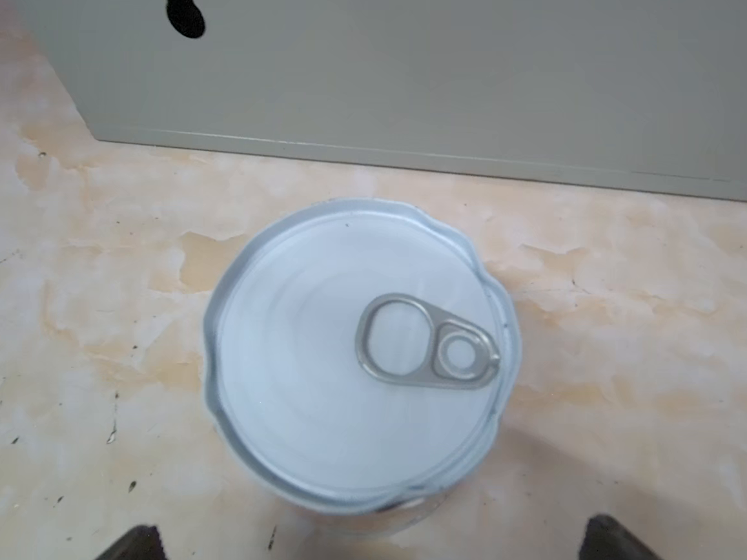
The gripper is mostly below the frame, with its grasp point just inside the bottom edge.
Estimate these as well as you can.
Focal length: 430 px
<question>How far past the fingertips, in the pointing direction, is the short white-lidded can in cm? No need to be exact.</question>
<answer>Approximately 3 cm.</answer>
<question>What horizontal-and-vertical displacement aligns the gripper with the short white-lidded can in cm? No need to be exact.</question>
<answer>Left by 0 cm, up by 3 cm.</answer>
